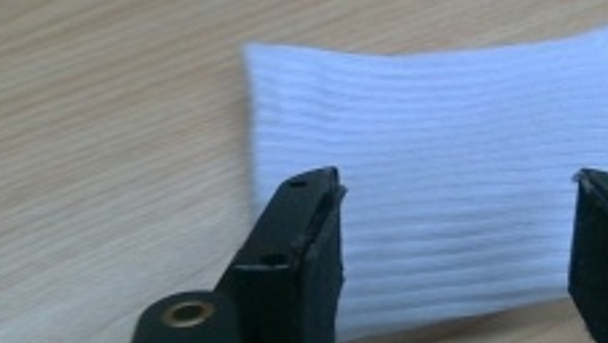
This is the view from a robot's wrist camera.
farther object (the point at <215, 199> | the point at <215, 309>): point at <215, 199>
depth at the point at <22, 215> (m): 0.139
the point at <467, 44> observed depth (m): 0.157
